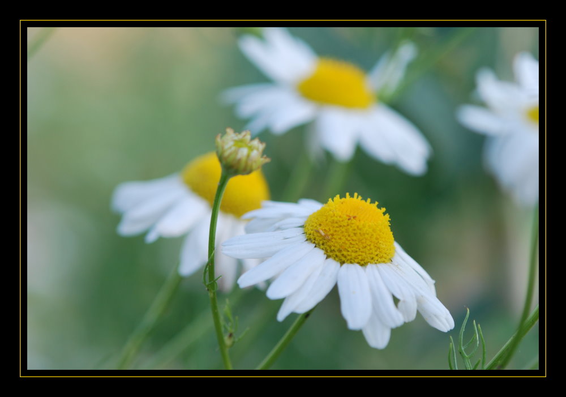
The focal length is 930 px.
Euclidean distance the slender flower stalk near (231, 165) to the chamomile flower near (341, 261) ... 1.8 cm
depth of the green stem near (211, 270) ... 11.3 cm
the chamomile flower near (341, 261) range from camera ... 11.7 cm
